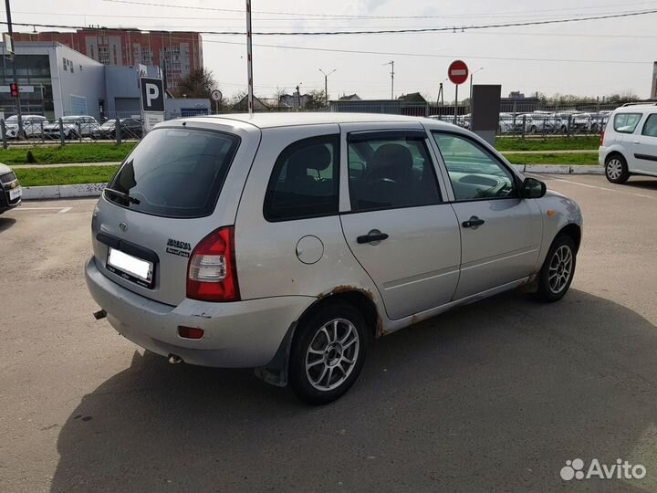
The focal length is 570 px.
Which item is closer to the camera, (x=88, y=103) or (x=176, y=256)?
(x=176, y=256)

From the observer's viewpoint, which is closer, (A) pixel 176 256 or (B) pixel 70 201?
(A) pixel 176 256

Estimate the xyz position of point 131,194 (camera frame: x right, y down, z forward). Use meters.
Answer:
(-1.22, -0.33, 3.53)

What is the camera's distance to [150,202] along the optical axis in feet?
11.0

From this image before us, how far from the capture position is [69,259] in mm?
6742

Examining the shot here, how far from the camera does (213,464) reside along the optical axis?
113 inches

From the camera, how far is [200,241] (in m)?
2.95

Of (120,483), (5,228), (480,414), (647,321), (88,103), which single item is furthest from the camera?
(88,103)

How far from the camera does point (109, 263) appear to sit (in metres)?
3.54

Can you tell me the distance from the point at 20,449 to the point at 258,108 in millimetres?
38496

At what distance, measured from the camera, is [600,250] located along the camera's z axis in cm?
716

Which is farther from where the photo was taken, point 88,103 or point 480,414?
point 88,103

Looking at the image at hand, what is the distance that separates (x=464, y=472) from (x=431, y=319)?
84.6 inches

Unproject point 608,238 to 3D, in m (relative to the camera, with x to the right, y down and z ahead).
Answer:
(3.83, -0.11, 7.78)

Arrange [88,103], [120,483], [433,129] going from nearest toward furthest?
[120,483] < [433,129] < [88,103]

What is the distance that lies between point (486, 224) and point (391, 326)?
1.11m

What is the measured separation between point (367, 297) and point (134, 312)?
1382mm

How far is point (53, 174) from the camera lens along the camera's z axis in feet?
45.6

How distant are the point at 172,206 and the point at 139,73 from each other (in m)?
11.7

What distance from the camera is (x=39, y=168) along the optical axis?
15.3 meters

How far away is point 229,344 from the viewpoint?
9.87 feet

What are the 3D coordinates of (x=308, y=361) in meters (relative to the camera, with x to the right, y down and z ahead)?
(-0.12, 0.68, 3.36)

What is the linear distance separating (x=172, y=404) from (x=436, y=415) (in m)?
1.60
